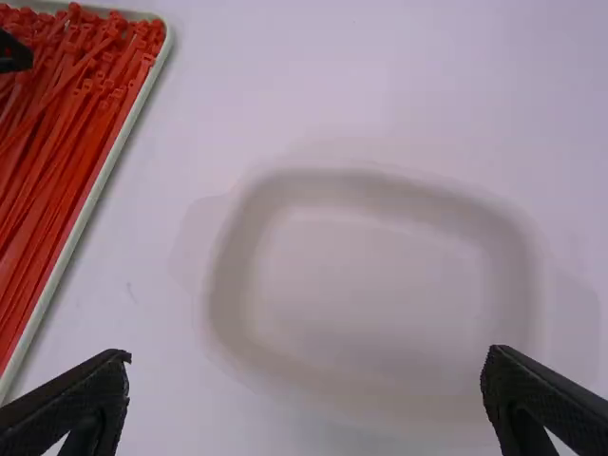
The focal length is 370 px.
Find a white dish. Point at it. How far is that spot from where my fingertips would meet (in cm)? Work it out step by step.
Where the fingertips would meet: at (307, 368), depth ≈ 9.5 cm
White dish: at (368, 280), depth ≈ 24.8 cm
Ahead = object depth − fingertip depth = 24.8 − 9.5 = 15.3 cm
Right of the fingertips ≈ 4.1 cm
Down from the fingertips ≈ -0.3 cm
Total distance = √(ahead² + right² + down²) = √(15.3² + 4.1² + (-0.3)²) = 15.8 cm
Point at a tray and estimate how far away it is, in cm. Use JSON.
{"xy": [93, 197], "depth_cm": 28.9}
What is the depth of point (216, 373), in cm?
24.2
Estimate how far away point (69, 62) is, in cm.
32.4
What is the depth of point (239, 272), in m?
0.250
